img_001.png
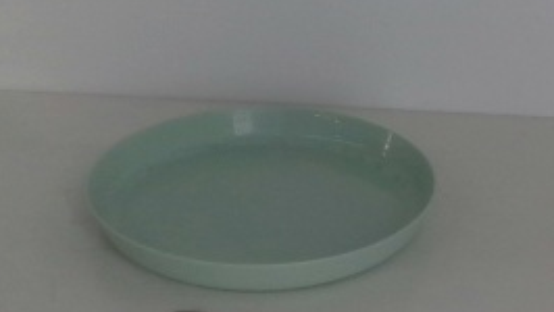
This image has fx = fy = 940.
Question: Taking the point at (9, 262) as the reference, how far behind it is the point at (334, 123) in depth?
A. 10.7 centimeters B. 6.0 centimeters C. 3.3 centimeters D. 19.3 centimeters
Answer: A. 10.7 centimeters

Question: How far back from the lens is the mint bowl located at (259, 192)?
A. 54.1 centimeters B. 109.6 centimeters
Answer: A. 54.1 centimeters

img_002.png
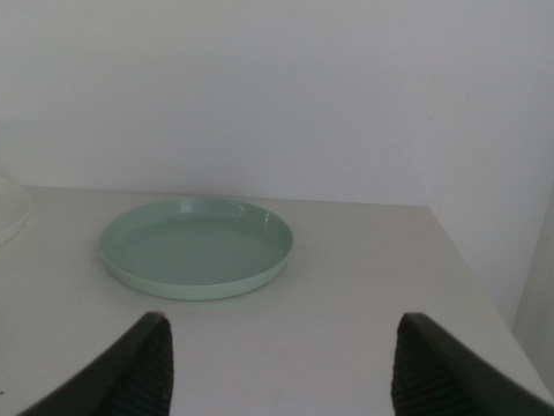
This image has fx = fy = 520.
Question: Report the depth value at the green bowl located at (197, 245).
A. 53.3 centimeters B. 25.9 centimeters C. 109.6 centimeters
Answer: A. 53.3 centimeters

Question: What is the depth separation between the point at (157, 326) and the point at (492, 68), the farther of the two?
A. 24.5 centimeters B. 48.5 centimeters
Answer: B. 48.5 centimeters

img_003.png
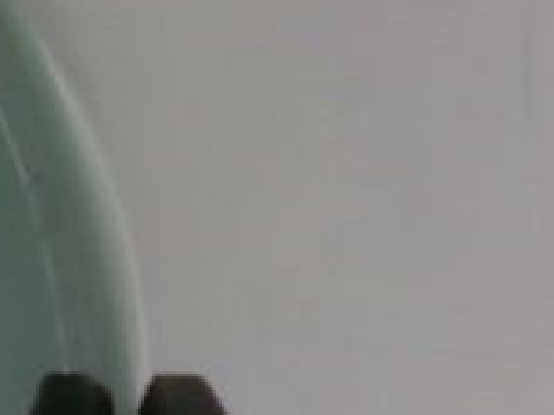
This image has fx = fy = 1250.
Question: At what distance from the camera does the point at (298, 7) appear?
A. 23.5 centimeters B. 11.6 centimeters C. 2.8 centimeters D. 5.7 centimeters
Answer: A. 23.5 centimeters

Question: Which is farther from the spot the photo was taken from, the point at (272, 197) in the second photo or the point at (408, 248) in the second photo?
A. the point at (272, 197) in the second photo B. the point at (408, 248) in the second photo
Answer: A. the point at (272, 197) in the second photo

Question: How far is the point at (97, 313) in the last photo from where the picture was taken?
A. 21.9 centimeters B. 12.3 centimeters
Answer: A. 21.9 centimeters

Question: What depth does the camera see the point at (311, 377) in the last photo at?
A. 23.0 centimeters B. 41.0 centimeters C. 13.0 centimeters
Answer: A. 23.0 centimeters

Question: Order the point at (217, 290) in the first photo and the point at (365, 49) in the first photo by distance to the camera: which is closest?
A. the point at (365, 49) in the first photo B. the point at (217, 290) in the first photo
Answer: B. the point at (217, 290) in the first photo

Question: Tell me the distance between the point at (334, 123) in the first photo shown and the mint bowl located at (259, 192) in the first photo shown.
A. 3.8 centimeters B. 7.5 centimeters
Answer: B. 7.5 centimeters

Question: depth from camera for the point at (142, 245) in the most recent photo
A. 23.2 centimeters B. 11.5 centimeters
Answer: A. 23.2 centimeters

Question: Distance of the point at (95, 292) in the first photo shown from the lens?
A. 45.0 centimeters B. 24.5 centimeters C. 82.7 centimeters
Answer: A. 45.0 centimeters

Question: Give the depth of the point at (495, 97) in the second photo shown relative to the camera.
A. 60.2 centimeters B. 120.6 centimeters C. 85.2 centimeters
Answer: A. 60.2 centimeters

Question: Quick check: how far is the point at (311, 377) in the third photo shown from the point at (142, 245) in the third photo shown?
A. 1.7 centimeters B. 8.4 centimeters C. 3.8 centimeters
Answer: C. 3.8 centimeters

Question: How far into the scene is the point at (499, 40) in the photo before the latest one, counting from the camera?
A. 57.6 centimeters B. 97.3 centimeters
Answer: A. 57.6 centimeters

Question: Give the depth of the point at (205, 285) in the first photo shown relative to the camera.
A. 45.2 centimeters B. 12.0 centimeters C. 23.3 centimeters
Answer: A. 45.2 centimeters

